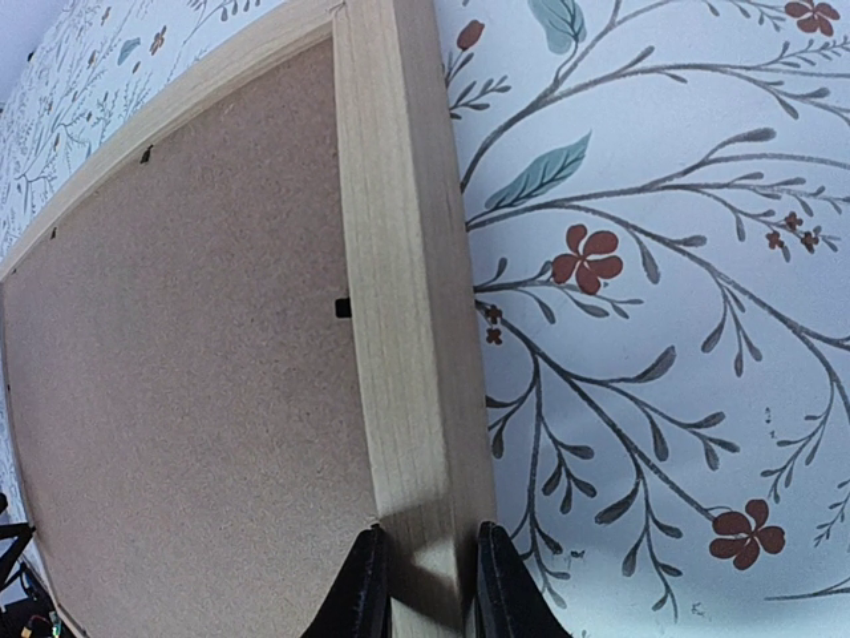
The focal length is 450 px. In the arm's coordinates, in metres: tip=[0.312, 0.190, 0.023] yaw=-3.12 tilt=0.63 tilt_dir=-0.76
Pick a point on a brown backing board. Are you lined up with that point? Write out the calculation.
Brown backing board: at (187, 418)
Spot straight below the gripper: (433, 549)
Error right in the picture ≈ -0.106 m
Error up in the picture ≈ 0.016 m
Picture right, in the arm's axes = (cos(yaw), sin(yaw)) = (cos(-3.12), sin(-3.12)) = (-1.000, -0.022)
Picture up, in the arm's axes = (-sin(yaw), cos(yaw)) = (0.022, -1.000)
Move = error right × picture right + error up × picture up = -0.106 × (-1.000, -0.022) + 0.016 × (0.022, -1.000) = (0.106, -0.014) m
Target = tip + move = (0.312, 0.190) + (0.106, -0.014) = (0.418, 0.176) m
Length of the move = √(0.106² + (-0.014)²) = 0.107 m
Lined up (within 0.02 m)? 0.107 ≥ 0.02, so no
